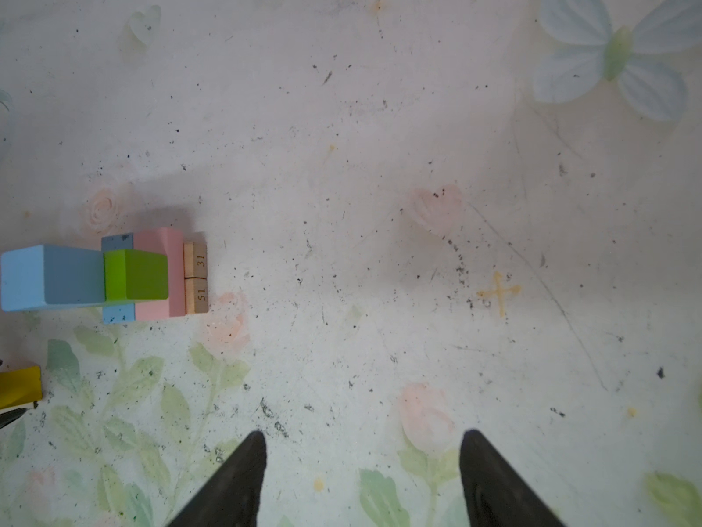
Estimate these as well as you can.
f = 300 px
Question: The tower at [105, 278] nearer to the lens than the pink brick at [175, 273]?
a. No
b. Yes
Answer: b

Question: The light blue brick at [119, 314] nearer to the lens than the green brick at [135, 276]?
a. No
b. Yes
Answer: a

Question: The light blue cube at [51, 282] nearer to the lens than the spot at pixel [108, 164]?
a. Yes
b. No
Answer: a

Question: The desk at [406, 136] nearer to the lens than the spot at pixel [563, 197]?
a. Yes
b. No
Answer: b

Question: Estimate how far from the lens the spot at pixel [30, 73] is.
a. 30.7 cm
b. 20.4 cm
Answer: a

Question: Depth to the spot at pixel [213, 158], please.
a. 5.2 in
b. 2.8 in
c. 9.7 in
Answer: c

